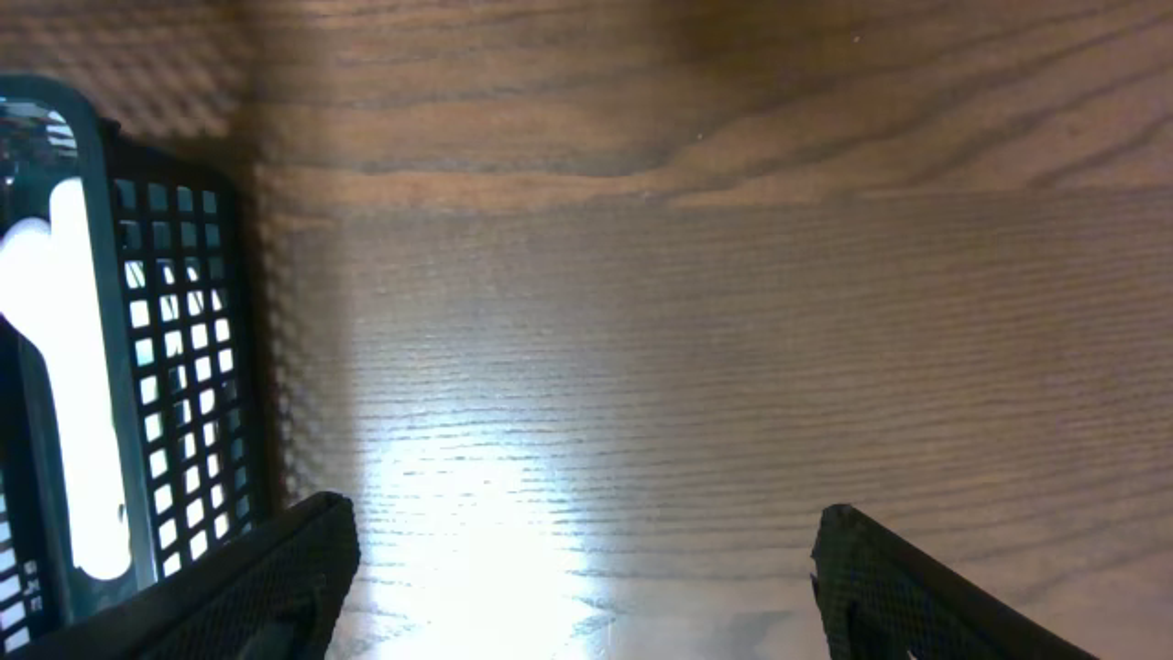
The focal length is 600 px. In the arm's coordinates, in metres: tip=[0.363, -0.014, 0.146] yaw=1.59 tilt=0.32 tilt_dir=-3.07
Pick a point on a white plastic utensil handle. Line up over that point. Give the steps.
White plastic utensil handle: pixel (46, 257)
Spot straight below the gripper: (590, 368)
Error right in the image ≈ -0.222 m
Error up in the image ≈ 0.046 m
Image right, in the arm's axes = (cos(yaw), sin(yaw)) = (cos(1.59), sin(1.59)) = (-0.019, 1.000)
Image up, in the arm's axes = (-sin(yaw), cos(yaw)) = (-1.000, -0.019)
Move = error right × image right + error up × image up = -0.222 × (-0.019, 1.000) + 0.046 × (-1.000, -0.019) = (-0.042, -0.223) m
New position = tip + move = (0.363, -0.014) + (-0.042, -0.223) = (0.321, -0.237) m
Distance to move = √((-0.042)² + (-0.223)²) = 0.227 m
Lined up before moving (within 0.02 m)? 0.227 ≥ 0.02, so no
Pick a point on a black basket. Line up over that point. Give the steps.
Black basket: pixel (160, 202)
Spot straight below the gripper: (590, 368)
Error right in the image ≈ -0.139 m
Error up in the image ≈ 0.064 m
Image right, in the arm's axes = (cos(yaw), sin(yaw)) = (cos(1.59), sin(1.59)) = (-0.019, 1.000)
Image up, in the arm's axes = (-sin(yaw), cos(yaw)) = (-1.000, -0.019)
Move = error right × image right + error up × image up = -0.139 × (-0.019, 1.000) + 0.064 × (-1.000, -0.019) = (-0.061, -0.140) m
New position = tip + move = (0.363, -0.014) + (-0.061, -0.140) = (0.302, -0.154) m
Distance to move = √((-0.061)² + (-0.140)²) = 0.153 m
Lined up before moving (within 0.02 m)? 0.153 ≥ 0.02, so no
